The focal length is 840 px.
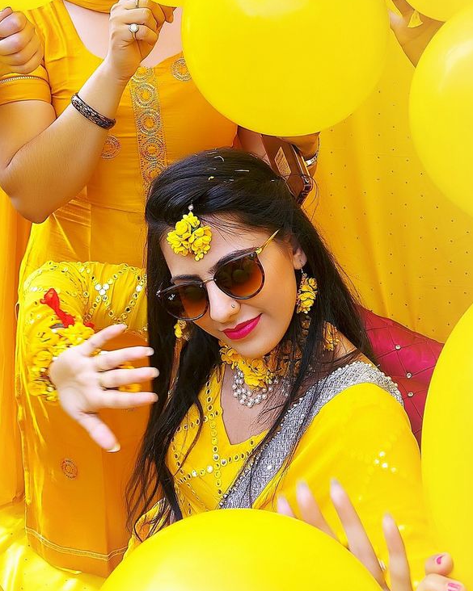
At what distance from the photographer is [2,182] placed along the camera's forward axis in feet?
4.81

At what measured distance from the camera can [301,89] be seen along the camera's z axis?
3.51ft

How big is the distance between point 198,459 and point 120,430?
40 centimetres

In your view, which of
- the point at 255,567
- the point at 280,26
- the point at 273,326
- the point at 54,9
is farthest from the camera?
the point at 54,9

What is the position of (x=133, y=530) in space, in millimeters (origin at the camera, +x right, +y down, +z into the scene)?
(-193, 436, 1596)

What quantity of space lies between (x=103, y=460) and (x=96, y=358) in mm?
555

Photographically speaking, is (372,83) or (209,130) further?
(209,130)

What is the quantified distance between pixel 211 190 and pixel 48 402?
639 mm

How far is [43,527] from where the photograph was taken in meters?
1.84

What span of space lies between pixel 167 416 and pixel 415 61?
0.69m

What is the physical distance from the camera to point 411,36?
3.93ft

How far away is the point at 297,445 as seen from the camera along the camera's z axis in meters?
1.30

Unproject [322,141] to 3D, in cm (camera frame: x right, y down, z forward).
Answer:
(21, -38, 205)

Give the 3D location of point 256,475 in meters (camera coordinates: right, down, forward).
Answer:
(0.03, 0.28, 1.32)

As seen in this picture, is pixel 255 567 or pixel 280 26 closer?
pixel 255 567

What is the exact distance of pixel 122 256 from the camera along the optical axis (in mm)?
1619

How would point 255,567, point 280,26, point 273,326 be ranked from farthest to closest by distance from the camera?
1. point 273,326
2. point 280,26
3. point 255,567

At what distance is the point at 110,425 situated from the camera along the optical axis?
5.69ft

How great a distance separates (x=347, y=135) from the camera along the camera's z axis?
201 centimetres

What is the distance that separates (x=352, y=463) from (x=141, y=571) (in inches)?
20.0

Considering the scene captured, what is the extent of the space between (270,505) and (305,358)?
0.23 metres

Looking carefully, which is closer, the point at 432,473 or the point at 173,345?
the point at 432,473

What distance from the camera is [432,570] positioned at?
0.85 meters
